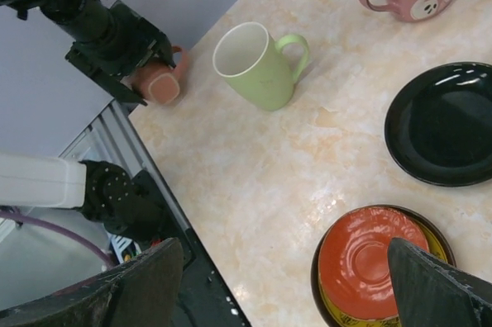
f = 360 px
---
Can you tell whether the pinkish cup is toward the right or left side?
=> right
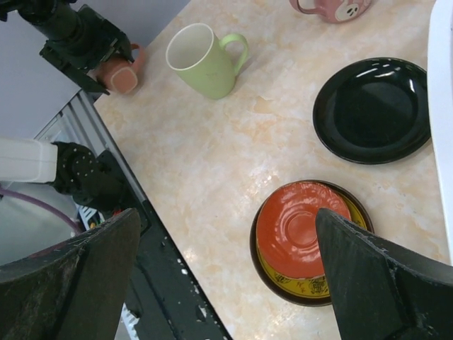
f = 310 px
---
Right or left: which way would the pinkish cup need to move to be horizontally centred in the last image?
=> left
